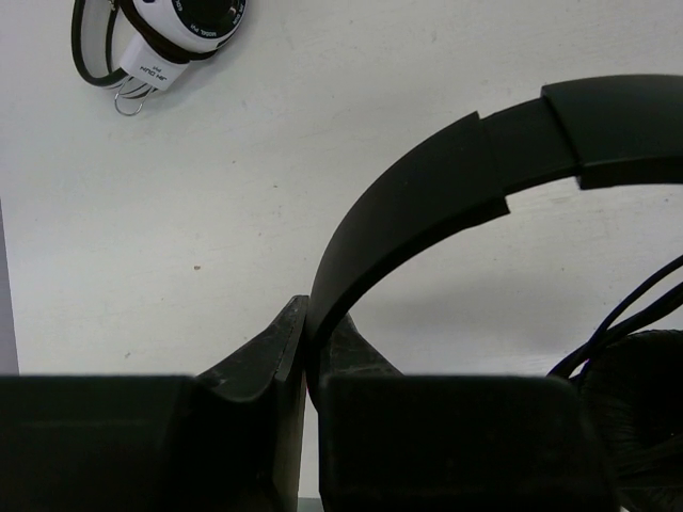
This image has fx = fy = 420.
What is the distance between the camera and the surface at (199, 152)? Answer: 38.5cm.
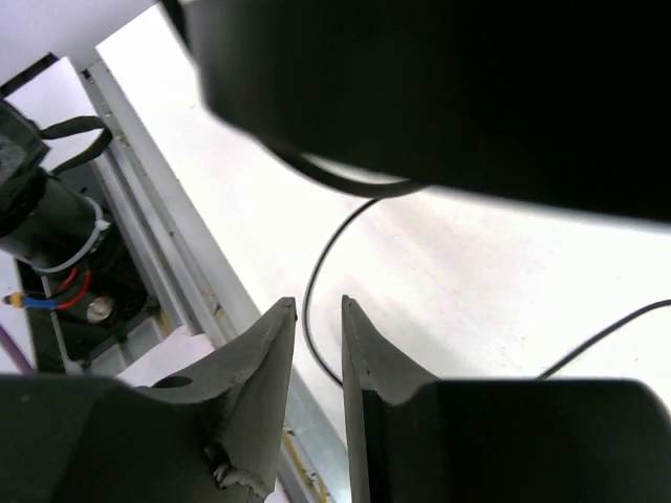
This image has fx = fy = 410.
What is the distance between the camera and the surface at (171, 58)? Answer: 42.2cm.
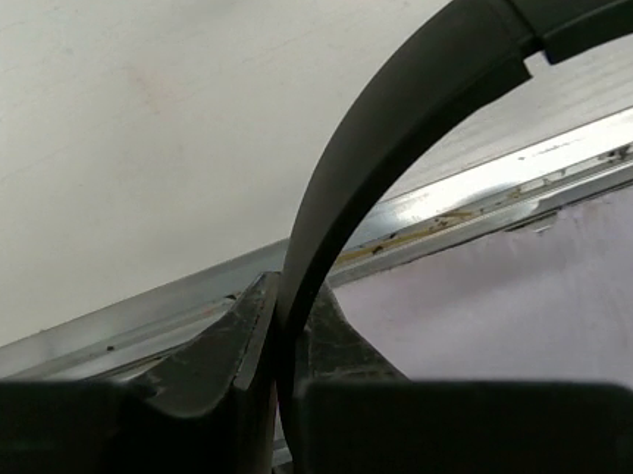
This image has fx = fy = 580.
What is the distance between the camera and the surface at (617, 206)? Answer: 29.4cm.
